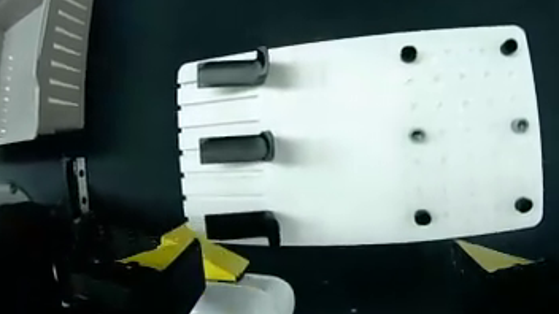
Q: How far is the white board near [348, 179] from where the picture was taken? Round it.
A: Roughly 25 centimeters.
Q: The white board near [348, 179] — how wide is it in reality? Round it.
A: Roughly 16 centimeters.
